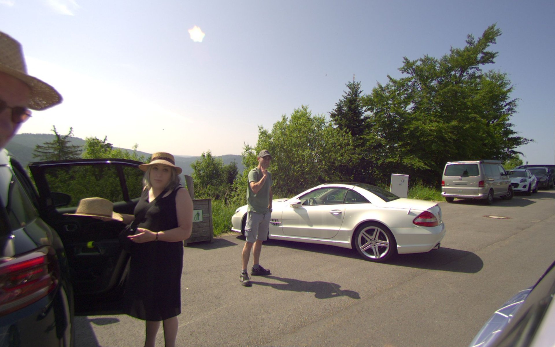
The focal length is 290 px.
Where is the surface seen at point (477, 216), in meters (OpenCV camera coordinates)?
(6.71, 1.48, 9.45)

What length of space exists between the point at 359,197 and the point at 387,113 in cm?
1547

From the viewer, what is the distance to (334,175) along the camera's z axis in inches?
771

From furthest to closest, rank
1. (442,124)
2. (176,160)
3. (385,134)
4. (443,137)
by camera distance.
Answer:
(385,134)
(443,137)
(442,124)
(176,160)

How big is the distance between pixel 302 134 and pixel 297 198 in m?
12.7

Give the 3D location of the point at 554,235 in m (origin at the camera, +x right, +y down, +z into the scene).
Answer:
(6.50, 1.46, 6.65)

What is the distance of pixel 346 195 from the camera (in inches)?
212

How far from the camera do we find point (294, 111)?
67.6 feet

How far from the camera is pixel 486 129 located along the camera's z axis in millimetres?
22492

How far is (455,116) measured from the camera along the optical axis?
18.3m

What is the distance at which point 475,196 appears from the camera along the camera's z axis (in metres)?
12.9

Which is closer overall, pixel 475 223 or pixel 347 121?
pixel 475 223

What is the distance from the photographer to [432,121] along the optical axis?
19.6 m

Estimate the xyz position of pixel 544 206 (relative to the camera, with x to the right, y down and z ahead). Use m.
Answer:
(11.16, 1.43, 11.84)

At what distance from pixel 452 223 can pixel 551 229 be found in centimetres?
219

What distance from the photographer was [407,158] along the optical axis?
1757 centimetres

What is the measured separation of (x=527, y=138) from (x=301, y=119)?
821 inches

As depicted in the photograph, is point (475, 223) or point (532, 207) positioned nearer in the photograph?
point (475, 223)

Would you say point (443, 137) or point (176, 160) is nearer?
point (176, 160)

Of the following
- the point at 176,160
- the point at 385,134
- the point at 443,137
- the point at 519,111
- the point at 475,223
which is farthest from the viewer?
the point at 519,111

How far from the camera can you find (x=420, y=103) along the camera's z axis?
1868 centimetres

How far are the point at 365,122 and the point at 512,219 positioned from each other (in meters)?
12.6

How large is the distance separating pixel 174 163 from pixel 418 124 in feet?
56.6
